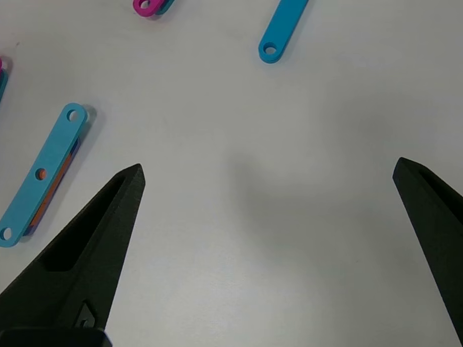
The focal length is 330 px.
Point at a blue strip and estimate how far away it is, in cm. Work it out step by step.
Location: (17, 217)
Edge pixels: (1, 246), (81, 105)
Apparent span = √((81 - 1)² + (246 - 105)²) = 162 px
True span ≈ 11.8 cm
Depth = focal length · true span / apparent span = 330 · 11.8 / 162 = 24.0 cm
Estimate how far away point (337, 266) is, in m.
0.218
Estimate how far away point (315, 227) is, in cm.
22.4
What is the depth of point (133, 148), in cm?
24.8
